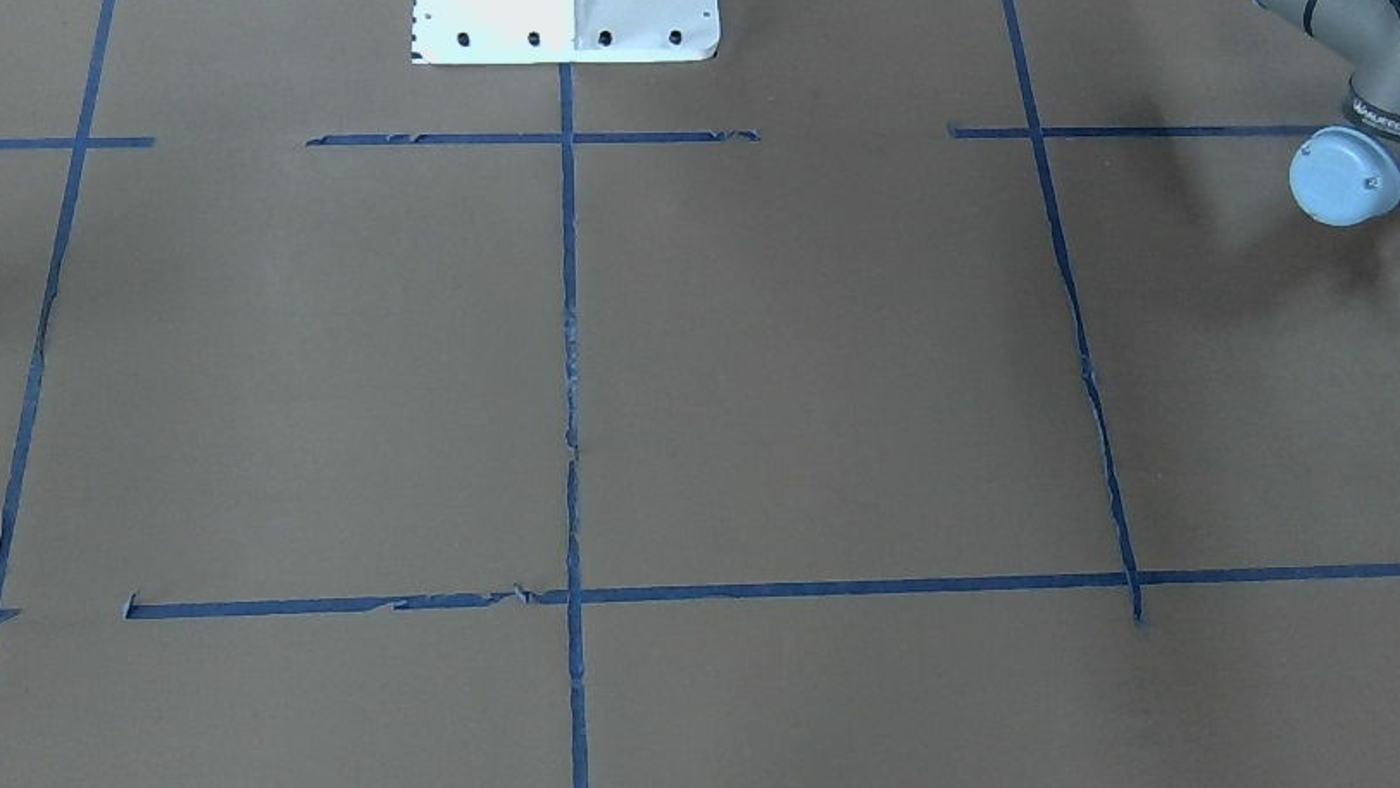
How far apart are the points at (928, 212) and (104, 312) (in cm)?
65.7
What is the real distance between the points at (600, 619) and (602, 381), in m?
0.19
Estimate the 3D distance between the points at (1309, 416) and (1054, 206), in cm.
25.9
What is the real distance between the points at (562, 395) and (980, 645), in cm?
35.3
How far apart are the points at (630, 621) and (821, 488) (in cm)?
17.5
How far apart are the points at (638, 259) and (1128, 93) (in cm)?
46.6
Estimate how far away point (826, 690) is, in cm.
81.4
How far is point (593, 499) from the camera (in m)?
0.86
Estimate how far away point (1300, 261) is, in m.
0.98
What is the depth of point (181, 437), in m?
0.88
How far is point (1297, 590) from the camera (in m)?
0.86
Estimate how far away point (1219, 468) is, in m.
0.90
